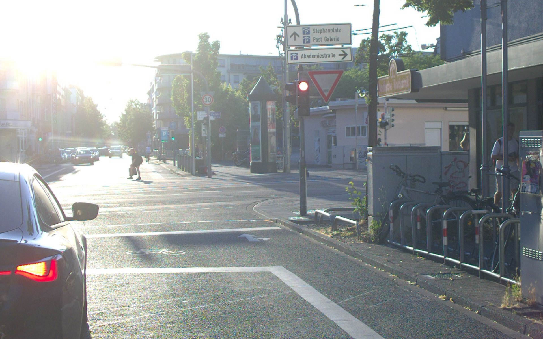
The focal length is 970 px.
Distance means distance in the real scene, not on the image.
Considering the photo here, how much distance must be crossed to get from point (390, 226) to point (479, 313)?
5698 mm

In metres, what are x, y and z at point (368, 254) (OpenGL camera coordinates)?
(1.43, -1.27, -13.91)

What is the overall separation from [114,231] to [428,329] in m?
10.6

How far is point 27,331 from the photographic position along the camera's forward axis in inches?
183

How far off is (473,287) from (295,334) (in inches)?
118

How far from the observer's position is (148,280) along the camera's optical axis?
451 inches

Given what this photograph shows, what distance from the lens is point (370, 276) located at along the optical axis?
11973mm

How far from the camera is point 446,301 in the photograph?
10047 mm

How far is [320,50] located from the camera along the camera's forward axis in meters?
22.0

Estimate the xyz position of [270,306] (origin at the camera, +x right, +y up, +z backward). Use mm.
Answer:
(4, -1392, -9625)

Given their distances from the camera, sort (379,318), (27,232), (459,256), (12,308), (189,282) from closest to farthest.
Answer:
(12,308) < (27,232) < (379,318) < (189,282) < (459,256)

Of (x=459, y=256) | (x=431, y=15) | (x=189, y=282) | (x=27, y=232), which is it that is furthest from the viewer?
(x=431, y=15)

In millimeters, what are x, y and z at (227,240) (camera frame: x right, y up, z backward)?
(-721, -1278, -16725)

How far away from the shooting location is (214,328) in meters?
8.38

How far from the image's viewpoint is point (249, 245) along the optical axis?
15792 millimetres

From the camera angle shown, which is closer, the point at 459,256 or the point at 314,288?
the point at 314,288

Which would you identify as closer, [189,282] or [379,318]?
[379,318]

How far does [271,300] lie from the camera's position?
10.1m

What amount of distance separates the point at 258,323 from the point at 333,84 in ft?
45.4

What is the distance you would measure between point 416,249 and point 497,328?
5.26 metres

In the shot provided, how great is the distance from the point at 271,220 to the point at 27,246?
53.5 ft

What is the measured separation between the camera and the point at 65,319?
487cm

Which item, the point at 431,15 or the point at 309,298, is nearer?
the point at 309,298
